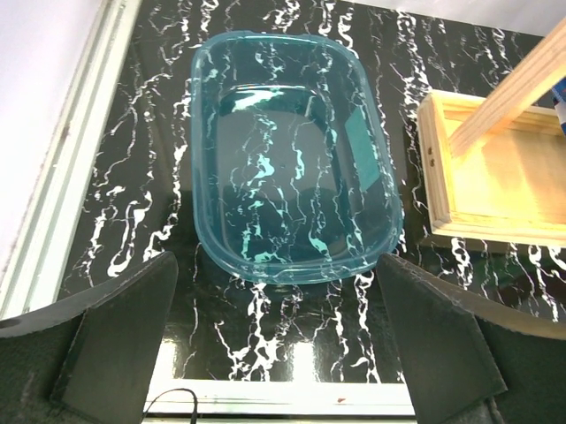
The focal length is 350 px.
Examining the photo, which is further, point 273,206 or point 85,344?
point 273,206

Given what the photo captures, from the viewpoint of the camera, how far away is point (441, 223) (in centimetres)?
49.3

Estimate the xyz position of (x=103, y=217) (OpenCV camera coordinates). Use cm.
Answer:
(-23.6, 0.3, 44.9)

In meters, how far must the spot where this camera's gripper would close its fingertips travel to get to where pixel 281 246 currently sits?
0.324

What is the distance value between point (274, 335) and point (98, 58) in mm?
516

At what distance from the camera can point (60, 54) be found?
1.733 feet

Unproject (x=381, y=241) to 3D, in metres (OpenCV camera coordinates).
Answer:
(0.117, 0.032, 0.415)

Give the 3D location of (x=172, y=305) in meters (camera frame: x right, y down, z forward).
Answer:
(-0.137, 0.110, 0.421)

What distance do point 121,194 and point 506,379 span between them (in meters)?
0.481

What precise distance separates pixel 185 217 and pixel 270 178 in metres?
0.134

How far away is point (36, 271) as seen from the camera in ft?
1.379

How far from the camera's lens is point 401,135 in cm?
58.4

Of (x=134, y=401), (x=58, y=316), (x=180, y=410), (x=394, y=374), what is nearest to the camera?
(x=58, y=316)

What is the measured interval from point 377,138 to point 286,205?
0.155 m

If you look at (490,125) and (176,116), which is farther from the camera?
(176,116)

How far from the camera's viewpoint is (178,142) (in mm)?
510

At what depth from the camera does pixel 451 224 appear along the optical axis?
0.481m

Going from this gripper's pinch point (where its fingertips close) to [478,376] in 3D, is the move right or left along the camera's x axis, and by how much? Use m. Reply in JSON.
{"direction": "right", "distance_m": 0.045}

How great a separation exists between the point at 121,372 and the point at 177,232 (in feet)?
1.229

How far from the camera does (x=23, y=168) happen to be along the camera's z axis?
1.531 feet

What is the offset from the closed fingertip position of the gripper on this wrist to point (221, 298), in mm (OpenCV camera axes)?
(-77, 85, 285)

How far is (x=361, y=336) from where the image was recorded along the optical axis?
443 millimetres

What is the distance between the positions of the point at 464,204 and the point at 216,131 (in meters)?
0.405

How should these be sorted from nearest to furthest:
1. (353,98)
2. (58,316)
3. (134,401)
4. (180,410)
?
(58,316) < (134,401) < (180,410) < (353,98)

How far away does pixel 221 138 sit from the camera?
524mm

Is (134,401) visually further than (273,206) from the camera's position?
No

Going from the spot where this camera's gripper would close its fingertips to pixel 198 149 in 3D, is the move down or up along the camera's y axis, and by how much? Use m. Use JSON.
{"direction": "up", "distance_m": 0.098}
